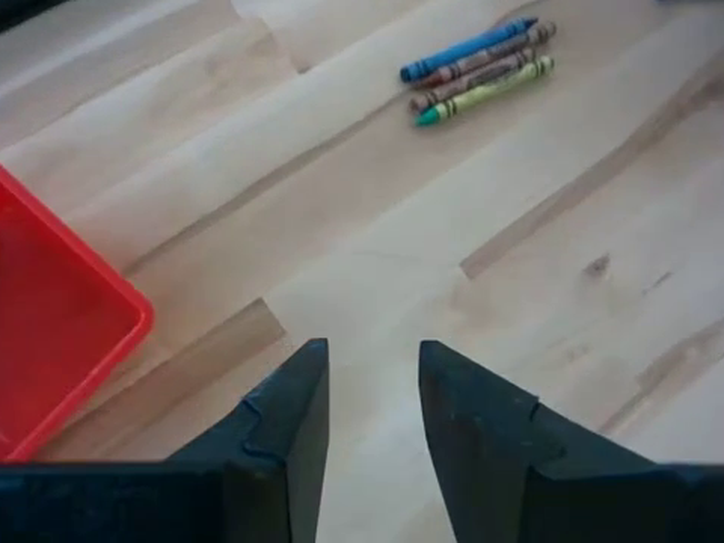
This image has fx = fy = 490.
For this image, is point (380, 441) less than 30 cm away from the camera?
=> Yep.
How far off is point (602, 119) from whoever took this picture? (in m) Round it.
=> That's 0.30 m.
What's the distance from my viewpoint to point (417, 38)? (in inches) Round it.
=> The depth is 11 in.
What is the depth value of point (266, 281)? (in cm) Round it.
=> It's about 24 cm away.
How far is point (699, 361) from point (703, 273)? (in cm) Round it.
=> ~5 cm
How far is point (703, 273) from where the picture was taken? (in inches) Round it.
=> I'd say 12 in.
